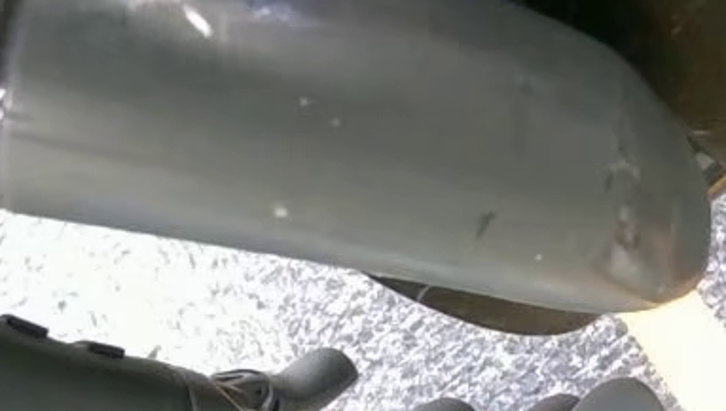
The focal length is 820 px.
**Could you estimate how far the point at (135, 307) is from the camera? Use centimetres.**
90cm

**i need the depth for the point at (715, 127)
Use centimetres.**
8cm

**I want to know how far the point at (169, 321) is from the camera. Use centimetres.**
87cm

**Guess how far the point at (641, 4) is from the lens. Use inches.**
3in

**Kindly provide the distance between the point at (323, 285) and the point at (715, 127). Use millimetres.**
693mm

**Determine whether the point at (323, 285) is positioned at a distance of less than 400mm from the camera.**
no

